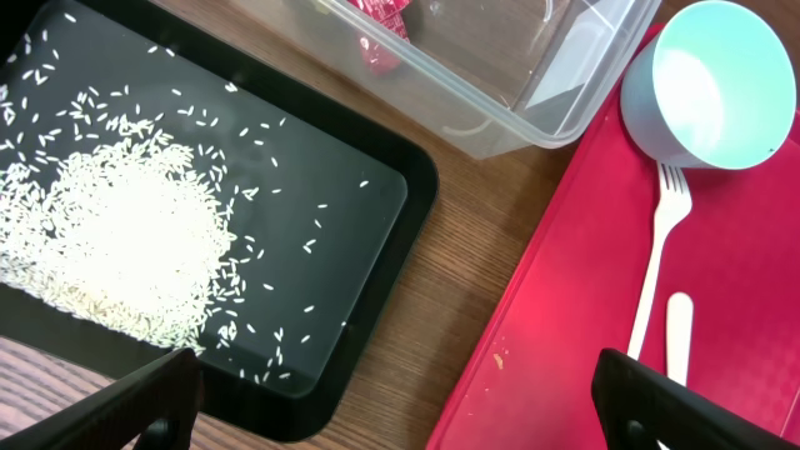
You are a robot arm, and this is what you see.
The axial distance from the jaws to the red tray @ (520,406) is 13 centimetres.
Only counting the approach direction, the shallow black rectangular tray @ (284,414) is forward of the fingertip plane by 10 centimetres.
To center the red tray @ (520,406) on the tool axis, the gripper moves 9 centimetres to the right and 17 centimetres down.
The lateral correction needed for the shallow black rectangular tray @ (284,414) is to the left.
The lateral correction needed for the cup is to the right.
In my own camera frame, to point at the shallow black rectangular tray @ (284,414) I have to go down.
